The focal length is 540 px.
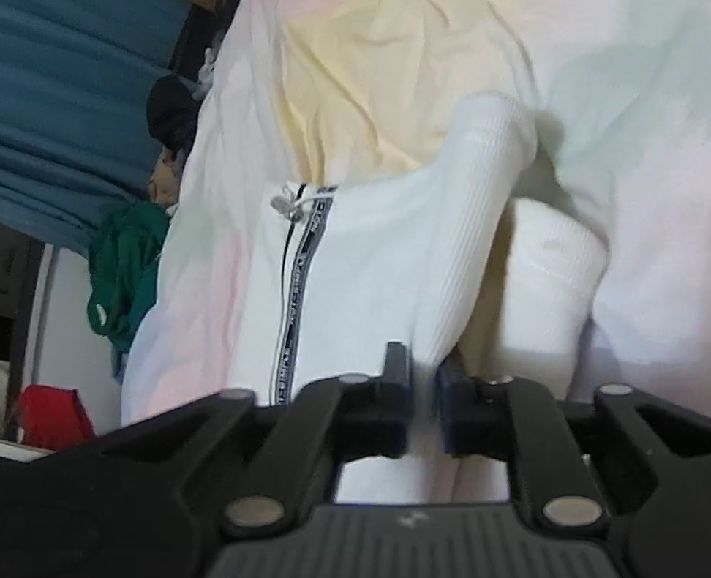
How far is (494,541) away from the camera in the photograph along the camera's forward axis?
0.189ft

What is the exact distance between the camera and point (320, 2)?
45.6cm

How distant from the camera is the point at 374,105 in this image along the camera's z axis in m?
0.337

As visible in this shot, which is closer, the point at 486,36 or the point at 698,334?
the point at 698,334

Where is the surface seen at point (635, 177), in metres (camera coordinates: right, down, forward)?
(0.097, -0.038, 0.170)

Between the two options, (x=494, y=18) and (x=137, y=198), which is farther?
(x=137, y=198)

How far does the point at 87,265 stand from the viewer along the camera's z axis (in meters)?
1.814

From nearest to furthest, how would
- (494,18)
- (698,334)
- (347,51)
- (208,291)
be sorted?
(698,334) < (494,18) < (347,51) < (208,291)

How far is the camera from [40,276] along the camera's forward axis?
1737 mm

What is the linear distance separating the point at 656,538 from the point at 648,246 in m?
0.132

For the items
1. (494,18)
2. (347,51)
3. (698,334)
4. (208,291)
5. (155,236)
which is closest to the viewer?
(698,334)

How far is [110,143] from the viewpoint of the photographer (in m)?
1.768

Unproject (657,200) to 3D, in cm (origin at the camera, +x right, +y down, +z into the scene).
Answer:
(10.1, -2.8, 16.0)

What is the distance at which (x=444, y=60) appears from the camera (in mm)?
286

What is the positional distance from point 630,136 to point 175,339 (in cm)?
47.1

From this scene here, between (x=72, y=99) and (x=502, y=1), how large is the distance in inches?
74.04

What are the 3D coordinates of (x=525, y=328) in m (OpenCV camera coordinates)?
(0.049, 0.012, 0.151)

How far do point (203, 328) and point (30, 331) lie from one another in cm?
162.1

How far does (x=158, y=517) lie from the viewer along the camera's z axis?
2.36 inches

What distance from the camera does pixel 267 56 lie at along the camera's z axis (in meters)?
0.537

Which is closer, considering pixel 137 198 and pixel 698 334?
pixel 698 334

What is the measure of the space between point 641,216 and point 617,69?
0.069 m

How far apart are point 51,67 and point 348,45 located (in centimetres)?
177.3
